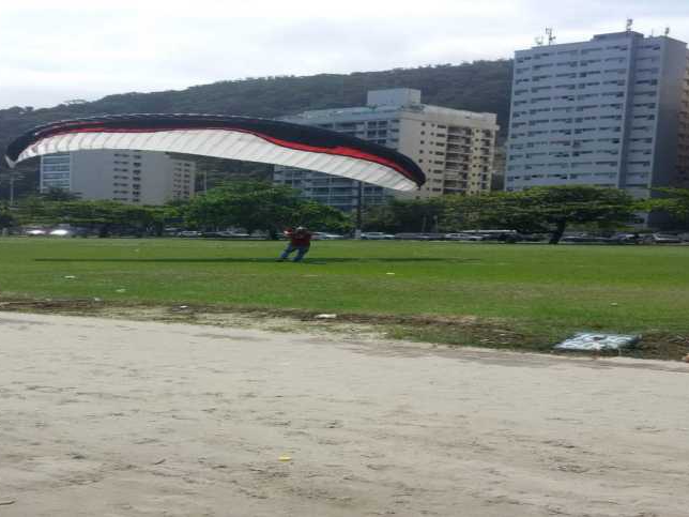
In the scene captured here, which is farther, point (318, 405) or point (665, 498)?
point (318, 405)

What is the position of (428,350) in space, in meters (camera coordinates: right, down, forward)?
(0.98, 1.07, 9.57)

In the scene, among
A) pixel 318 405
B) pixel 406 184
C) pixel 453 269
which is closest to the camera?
pixel 318 405

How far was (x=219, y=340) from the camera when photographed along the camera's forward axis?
10.1 metres

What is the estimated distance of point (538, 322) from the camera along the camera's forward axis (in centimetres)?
1167

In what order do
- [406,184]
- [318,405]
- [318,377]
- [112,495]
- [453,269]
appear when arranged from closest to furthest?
[112,495] → [318,405] → [318,377] → [453,269] → [406,184]

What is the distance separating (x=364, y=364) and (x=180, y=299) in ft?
24.8

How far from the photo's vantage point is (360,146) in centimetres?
3008

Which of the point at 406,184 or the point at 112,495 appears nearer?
the point at 112,495

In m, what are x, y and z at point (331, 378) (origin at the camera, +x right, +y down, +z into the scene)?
(-0.12, 1.11, 7.61)

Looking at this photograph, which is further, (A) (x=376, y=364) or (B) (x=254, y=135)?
(B) (x=254, y=135)

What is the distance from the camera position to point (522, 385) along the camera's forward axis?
24.2 feet

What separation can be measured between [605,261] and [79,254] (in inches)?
912

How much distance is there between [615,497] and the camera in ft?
14.3

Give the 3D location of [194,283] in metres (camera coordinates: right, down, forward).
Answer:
(-3.53, 0.58, 19.25)

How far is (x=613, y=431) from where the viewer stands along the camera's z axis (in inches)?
223

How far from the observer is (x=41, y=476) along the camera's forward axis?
4.62m

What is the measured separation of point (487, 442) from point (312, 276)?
55.0 ft

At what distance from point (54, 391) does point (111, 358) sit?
1798 millimetres

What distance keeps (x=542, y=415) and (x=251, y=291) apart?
11.1m

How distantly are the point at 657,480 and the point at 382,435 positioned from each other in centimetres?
176

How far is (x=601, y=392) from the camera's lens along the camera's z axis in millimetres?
7089

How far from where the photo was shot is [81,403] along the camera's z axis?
20.8 feet
